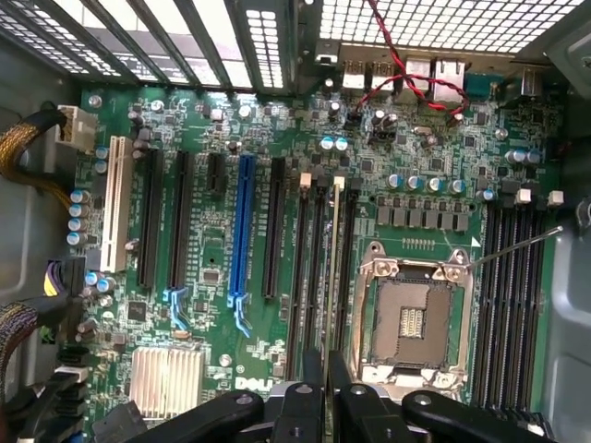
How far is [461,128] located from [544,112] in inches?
2.25

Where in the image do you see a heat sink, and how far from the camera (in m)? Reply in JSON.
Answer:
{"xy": [166, 378], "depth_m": 0.235}

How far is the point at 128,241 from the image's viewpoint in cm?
23.9

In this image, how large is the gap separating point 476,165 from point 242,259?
6.58 inches

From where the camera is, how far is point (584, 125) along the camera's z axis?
22.1cm

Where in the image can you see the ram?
[331, 276]

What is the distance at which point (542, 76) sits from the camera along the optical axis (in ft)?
0.71

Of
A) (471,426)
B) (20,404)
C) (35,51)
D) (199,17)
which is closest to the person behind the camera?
(471,426)

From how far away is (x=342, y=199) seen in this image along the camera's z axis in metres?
0.24

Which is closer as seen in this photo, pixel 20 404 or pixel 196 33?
pixel 196 33

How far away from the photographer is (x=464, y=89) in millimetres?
231

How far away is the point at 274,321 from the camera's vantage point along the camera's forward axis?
0.792ft

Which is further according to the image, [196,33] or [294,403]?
[196,33]

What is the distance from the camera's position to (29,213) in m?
0.21

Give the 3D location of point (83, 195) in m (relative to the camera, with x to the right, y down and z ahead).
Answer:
(-0.137, -0.020, 0.233)

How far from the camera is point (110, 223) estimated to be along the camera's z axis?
22.7 centimetres

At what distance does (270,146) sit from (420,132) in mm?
99

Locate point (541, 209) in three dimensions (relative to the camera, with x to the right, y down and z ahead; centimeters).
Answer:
(16.0, -1.0, 23.3)

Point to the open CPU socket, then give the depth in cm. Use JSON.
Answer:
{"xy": [416, 315], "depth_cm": 24.0}

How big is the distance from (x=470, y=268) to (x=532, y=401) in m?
0.10
